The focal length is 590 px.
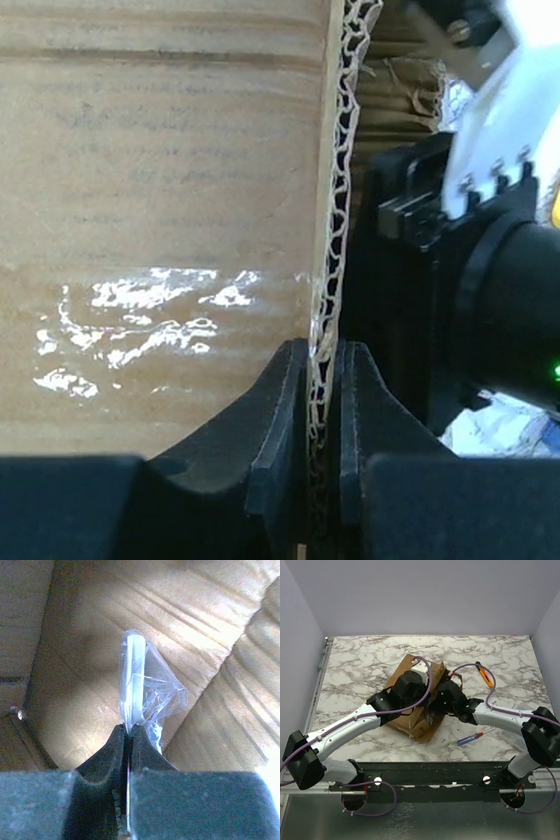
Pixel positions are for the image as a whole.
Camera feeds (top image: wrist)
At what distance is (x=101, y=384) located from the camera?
0.215 meters

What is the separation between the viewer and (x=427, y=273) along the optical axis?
0.559 ft

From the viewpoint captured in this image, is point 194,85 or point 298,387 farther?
point 194,85

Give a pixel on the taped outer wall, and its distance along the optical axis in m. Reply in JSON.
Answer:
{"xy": [94, 137], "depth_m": 0.227}

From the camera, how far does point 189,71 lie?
21.9 centimetres

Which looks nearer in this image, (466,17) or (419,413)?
(466,17)

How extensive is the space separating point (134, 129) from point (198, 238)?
0.162 ft

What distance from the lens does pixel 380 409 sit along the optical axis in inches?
3.74

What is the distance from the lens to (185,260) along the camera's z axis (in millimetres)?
209

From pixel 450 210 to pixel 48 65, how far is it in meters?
0.165

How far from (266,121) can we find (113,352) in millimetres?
96

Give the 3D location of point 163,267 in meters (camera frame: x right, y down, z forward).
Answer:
(-0.040, -0.004, 0.212)

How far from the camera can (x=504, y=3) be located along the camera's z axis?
0.142 metres

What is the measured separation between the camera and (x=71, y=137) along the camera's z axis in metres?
0.230

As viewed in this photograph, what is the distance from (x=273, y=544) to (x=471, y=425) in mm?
311

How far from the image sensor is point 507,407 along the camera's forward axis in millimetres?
352

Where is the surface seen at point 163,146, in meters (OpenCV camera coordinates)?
(-0.041, -0.047, 0.218)

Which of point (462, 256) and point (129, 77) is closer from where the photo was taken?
point (462, 256)
